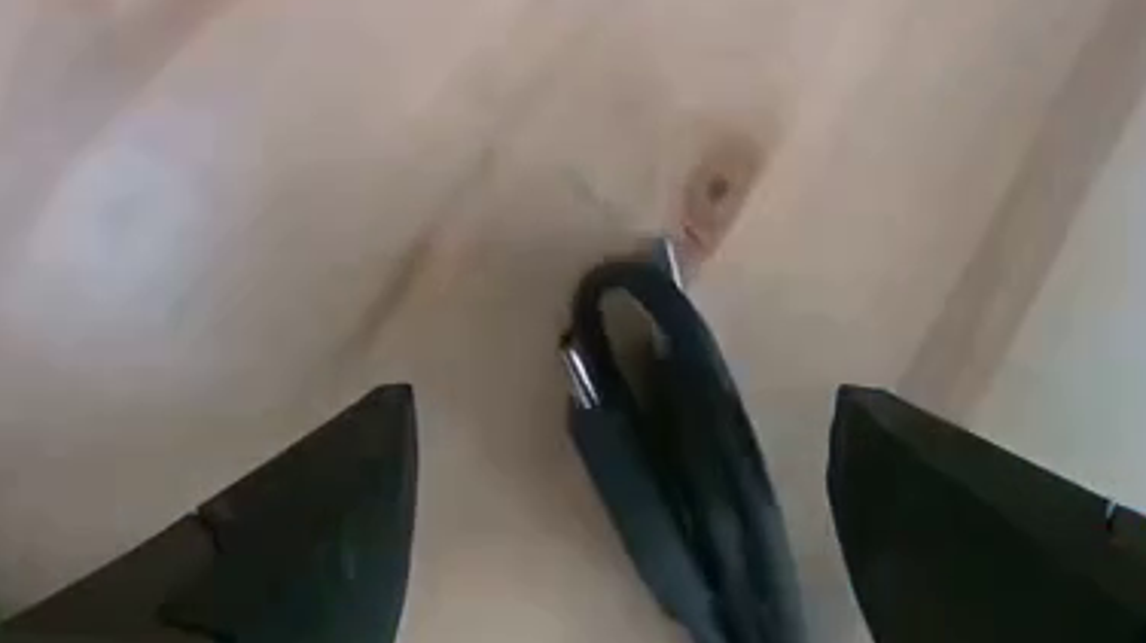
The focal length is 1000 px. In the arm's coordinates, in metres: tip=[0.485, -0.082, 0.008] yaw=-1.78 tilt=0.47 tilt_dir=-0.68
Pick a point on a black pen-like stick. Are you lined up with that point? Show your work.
Black pen-like stick: at (684, 473)
Spot straight below the gripper: (624, 432)
Error right in the image ≈ 0.007 m
Error up in the image ≈ -0.005 m
Image right, in the arm's axes = (cos(yaw), sin(yaw)) = (cos(-1.78), sin(-1.78)) = (-0.208, -0.978)
Image up, in the arm's axes = (-sin(yaw), cos(yaw)) = (0.978, -0.208)
Move = error right × image right + error up × image up = 0.007 × (-0.208, -0.978) + (-0.005) × (0.978, -0.208) = (-0.006, -0.006) m
Target = tip + move = (0.485, -0.082) + (-0.006, -0.006) = (0.479, -0.088) m
Distance to move = √((-0.006)² + (-0.006)²) = 0.008 m
Lined up (within 0.02 m)? 0.008 < 0.02, so yes
